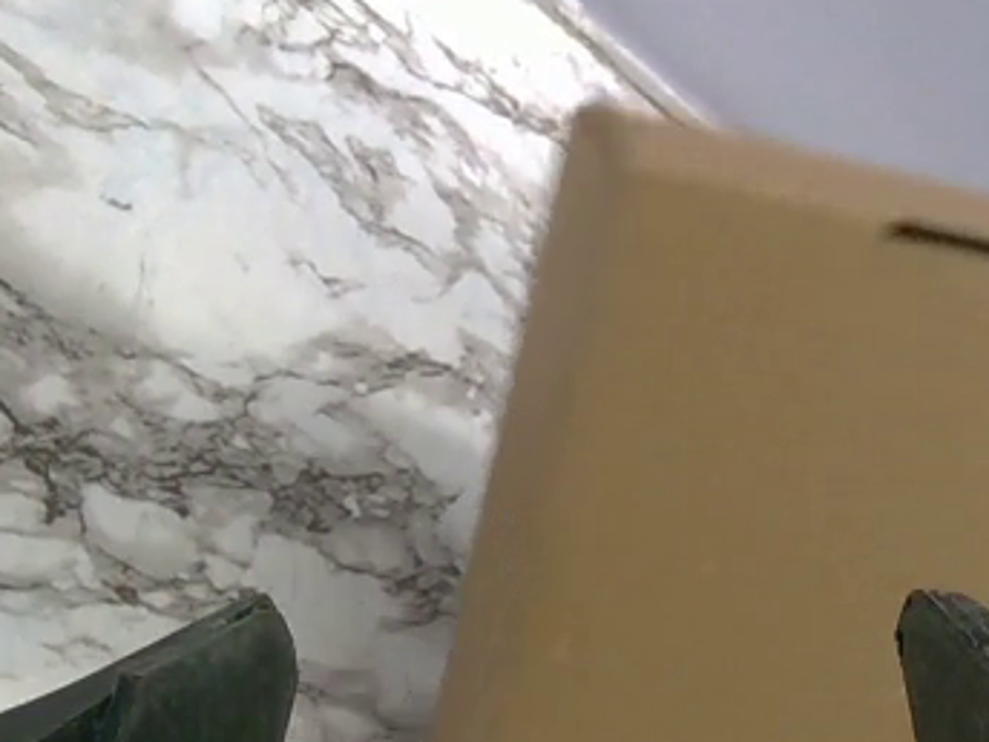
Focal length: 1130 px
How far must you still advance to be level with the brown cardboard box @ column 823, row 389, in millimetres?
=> 102 mm
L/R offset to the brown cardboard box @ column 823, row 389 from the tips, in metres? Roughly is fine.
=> right by 0.05 m
